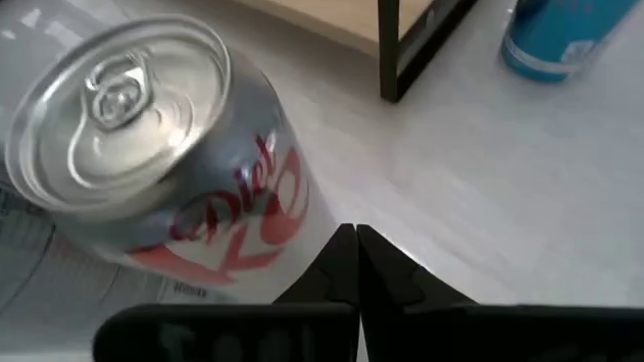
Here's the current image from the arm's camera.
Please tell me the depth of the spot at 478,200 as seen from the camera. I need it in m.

0.178 m

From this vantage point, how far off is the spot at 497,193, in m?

0.178 m

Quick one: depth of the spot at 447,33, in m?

0.230 m

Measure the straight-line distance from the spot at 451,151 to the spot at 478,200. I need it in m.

0.033 m

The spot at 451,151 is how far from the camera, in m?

0.194 m

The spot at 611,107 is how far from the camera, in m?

0.188 m

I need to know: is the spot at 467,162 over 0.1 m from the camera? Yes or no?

yes

